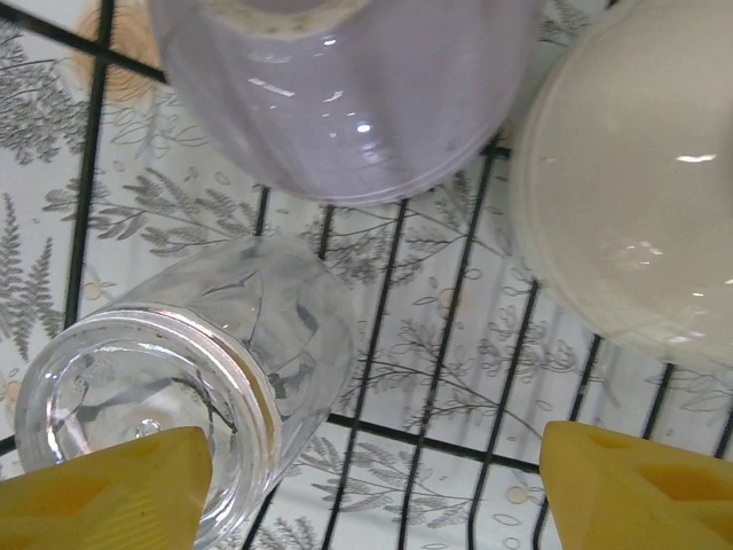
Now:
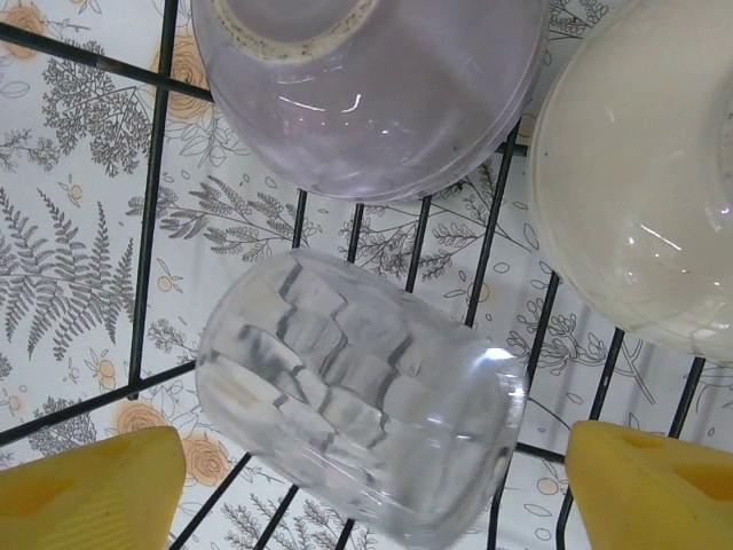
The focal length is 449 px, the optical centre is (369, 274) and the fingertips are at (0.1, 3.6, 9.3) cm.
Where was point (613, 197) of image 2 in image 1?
[617, 204]
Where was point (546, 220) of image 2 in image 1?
[539, 224]
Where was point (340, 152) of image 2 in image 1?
[320, 147]
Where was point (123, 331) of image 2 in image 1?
[37, 347]
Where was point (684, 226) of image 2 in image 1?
[678, 236]
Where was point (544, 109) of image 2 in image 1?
[537, 113]
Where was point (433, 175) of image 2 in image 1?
[419, 178]
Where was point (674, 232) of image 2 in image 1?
[666, 241]
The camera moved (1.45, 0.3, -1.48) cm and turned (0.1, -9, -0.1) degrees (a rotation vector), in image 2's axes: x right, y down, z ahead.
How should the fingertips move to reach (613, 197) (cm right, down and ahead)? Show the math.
Match in image 1: (617, 204)
Lens distortion: small
Without the rotation = (617, 204) rotated by (-0.1, 9, 0.1) degrees = (719, 198)
Shift in x = 719 − 613 = 106 px
Pixels from centre = 719 − 369 = 350 px
Depth = (focal length × move right − pixels from centre × move ahead) ÷ shift = (449 × 1.45 − 350 × (-1.48)) ÷ 106 = (651.05 − (-518)) ÷ 106 = 1169.05 ÷ 106 = 11.0 cm
Right of the camera = (x − centre x) × depth ÷ focal length = (613 − 369) × 11.0 ÷ 449 = 6.0 cm
Down from the camera = (y − centre y) × depth ÷ focal length = (197 − 274) × 11.0 ÷ 449 = -1.9 cm
From the fingertips = (right, down, depth) − fingertips = (6.0, -1.9, 11.0) − (0.1, 3.6, 9.3) = (5.9, -5.5, 1.7) cm
Between the fingers? no
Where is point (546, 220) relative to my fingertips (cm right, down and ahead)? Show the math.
Match in image 1: (539, 224)
Lens distortion: small
Without the rotation = (539, 224) rotated by (-0.1, 9, 0.1) degrees = (626, 221)
Shift in x = 626 − 546 = 80 px
Pixels from centre = 626 − 369 = 257 px
Depth = (focal length × move right − pixels from centre × move ahead) ÷ shift = (449 × 1.45 − 257 × (-1.48)) ÷ 80 = (651.05 − (-380.36)) ÷ 80 = 1031.41 ÷ 80 = 12.9 cm
Right of the camera = (x − centre x) × depth ÷ focal length = (546 − 369) × 12.9 ÷ 449 = 5.1 cm
Down from the camera = (y − centre y) × depth ÷ focal length = (220 − 274) × 12.9 ÷ 449 = -1.6 cm
From the fingertips = (right, down, depth) − fingertips = (5.1, -1.6, 12.9) − (0.1, 3.6, 9.3) = (5.0, -5.2, 3.6) cm
Between the fingers? no
